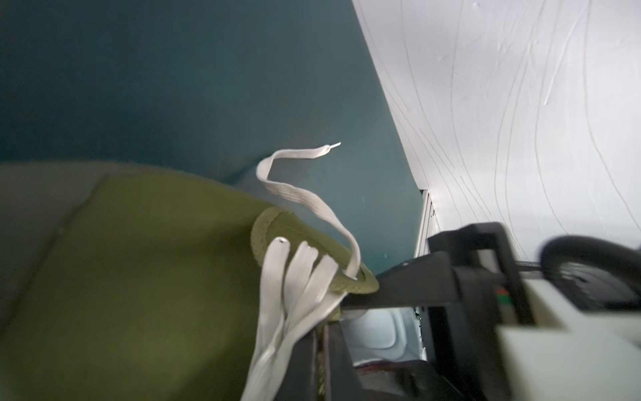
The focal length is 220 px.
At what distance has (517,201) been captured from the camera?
0.499 meters

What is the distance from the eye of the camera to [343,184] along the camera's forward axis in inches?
10.86

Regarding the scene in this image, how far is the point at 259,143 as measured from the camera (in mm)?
184

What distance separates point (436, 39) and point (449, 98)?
101 millimetres

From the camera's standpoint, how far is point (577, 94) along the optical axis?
34.6 centimetres

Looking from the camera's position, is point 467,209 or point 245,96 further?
point 467,209

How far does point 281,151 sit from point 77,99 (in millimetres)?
125

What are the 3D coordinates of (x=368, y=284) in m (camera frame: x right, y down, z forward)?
(0.023, 0.038, 0.102)

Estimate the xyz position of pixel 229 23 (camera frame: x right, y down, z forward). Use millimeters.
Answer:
(-68, -123, 172)

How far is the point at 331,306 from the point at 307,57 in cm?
24.0

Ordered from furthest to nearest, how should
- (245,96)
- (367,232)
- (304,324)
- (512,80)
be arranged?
(512,80) > (367,232) > (245,96) > (304,324)

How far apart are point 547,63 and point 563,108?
0.262ft

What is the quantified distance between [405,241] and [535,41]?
13.58 inches

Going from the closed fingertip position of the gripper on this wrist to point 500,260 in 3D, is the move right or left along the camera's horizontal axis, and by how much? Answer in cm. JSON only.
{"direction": "right", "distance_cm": 9.0}

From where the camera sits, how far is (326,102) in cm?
26.5

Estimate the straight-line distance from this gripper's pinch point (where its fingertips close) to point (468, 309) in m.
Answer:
0.069

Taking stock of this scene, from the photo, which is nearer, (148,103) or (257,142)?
(148,103)

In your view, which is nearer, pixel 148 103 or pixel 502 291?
pixel 502 291

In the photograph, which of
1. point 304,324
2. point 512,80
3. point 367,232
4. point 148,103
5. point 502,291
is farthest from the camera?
point 512,80

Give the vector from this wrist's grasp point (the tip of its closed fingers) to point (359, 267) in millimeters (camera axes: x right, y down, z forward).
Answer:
(21, -17, 15)

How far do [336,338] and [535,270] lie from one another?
0.109m

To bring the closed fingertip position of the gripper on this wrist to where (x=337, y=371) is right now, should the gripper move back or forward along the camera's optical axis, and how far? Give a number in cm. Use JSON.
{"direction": "back", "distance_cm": 3.2}

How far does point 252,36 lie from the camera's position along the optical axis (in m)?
0.188

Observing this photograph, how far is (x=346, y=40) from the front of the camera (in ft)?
1.047

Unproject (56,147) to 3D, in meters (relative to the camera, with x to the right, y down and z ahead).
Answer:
(-0.115, -0.020, 0.099)

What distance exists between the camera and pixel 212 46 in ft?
0.523

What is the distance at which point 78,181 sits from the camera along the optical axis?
10.3 cm
